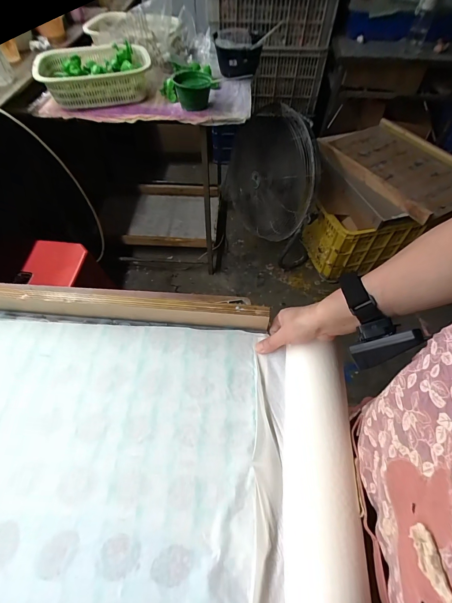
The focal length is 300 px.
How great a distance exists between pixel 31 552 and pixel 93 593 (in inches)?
3.05

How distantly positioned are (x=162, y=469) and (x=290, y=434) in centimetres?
15.5

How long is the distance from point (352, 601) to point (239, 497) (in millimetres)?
127

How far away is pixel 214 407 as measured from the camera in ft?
1.297

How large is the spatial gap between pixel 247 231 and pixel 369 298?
1.324 meters

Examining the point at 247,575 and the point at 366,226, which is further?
the point at 366,226

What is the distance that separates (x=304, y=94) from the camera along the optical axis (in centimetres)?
167.9

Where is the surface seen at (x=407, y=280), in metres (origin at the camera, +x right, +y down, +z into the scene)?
(0.183, -0.022, 0.308)

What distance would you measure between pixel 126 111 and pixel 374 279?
902mm

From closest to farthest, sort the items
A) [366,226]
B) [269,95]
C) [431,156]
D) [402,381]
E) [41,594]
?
1. [402,381]
2. [41,594]
3. [366,226]
4. [431,156]
5. [269,95]

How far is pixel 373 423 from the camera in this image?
305 mm

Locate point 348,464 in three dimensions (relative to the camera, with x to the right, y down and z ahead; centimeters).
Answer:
(13.4, 17.8, 33.3)

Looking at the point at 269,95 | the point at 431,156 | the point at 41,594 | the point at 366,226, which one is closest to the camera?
the point at 41,594

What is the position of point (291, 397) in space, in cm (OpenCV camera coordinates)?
(8.1, 12.0, 38.0)

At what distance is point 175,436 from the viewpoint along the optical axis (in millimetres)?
372

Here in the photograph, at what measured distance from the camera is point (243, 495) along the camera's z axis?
338 mm

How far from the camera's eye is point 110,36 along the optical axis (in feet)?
3.174

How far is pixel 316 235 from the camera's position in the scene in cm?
141.0

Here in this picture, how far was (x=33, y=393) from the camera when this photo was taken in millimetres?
403

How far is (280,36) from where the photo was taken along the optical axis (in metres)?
1.438

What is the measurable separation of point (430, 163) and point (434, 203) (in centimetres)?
27.0

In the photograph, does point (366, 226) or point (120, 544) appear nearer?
point (120, 544)

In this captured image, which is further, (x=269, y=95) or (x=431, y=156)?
(x=269, y=95)
